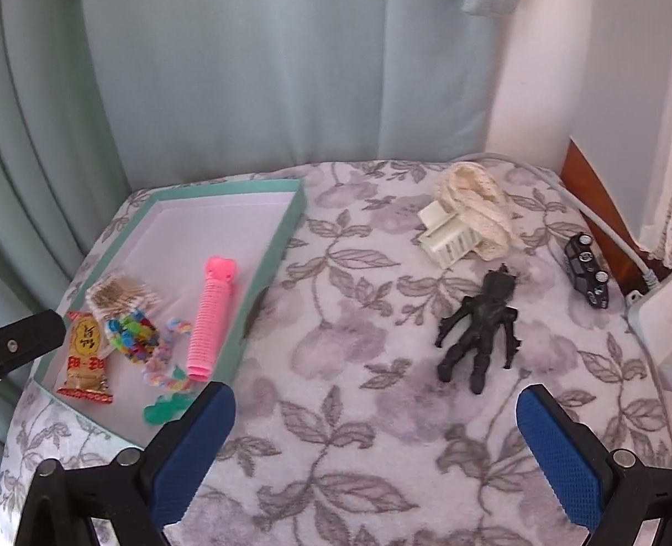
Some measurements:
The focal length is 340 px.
Give the depth of the small black toy car at (588, 269) relative to the camera. No need to be exact. Tell me briefly.
Maybe 22 centimetres.
Taking 20 centimetres as the threshold, is the spot at pixel (589, 204) beyond it from the camera? True or false?
true
Along the viewing direction, how far away is the spot at pixel (527, 188)? No need to be exact. Answer in a sentence.
The camera is 34 centimetres from the spot at pixel (527, 188).
How much is the distance from the spot at pixel (527, 188) to the small black toy car at (588, 269)? No need to be exact. Tell me briefly.
About 15 centimetres, straight-line.
